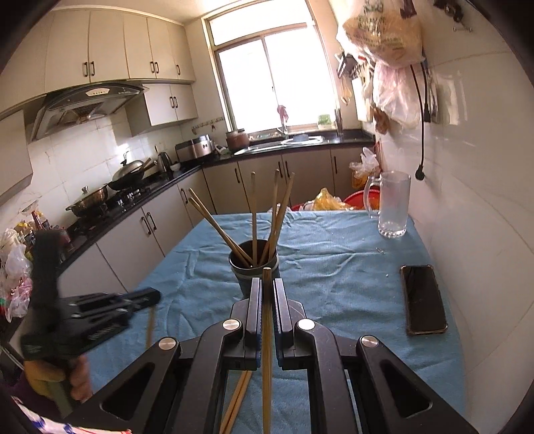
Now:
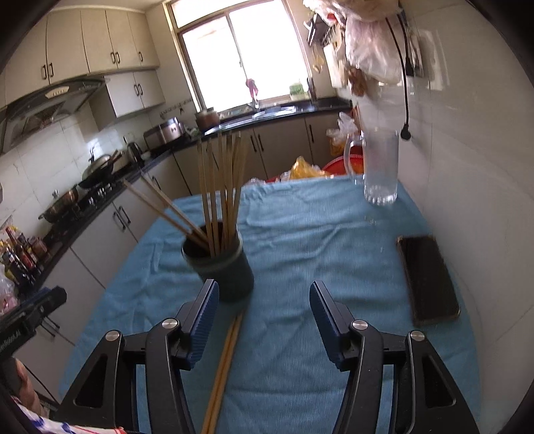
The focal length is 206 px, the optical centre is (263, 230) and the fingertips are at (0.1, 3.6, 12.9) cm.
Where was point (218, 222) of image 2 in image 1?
[257, 241]
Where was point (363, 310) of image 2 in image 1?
[368, 321]
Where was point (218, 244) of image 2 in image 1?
[256, 259]
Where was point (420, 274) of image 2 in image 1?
[417, 296]
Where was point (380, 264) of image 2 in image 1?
[385, 286]
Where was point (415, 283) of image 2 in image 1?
[412, 303]
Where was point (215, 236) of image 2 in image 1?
[254, 252]
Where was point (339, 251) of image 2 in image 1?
[352, 273]
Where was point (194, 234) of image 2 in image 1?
[236, 248]
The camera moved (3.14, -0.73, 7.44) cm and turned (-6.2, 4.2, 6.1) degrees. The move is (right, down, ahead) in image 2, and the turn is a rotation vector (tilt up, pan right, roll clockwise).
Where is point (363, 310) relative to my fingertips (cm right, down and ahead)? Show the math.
Same point in image 1: (368, 321)
Lens distortion: too large to triangulate
Depth by eye ≈ 23.2 cm
Right of the camera ≈ 13.1 cm
Down from the camera ≈ 10.5 cm
From the fingertips = (right, down, depth) - fingertips = (13.1, 10.5, 23.2) - (0.1, 3.6, 12.9) = (13.0, 6.9, 10.3) cm
Between the fingers? no
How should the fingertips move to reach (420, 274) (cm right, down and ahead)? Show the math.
Same point in image 1: (417, 296)
Lens distortion: too large to triangulate
Depth by eye ≈ 23.0 cm
Right of the camera ≈ 23.0 cm
Down from the camera ≈ 6.5 cm
From the fingertips = (right, down, depth) - fingertips = (23.0, 6.5, 23.0) - (0.1, 3.6, 12.9) = (22.9, 2.9, 10.1) cm
Between the fingers? no
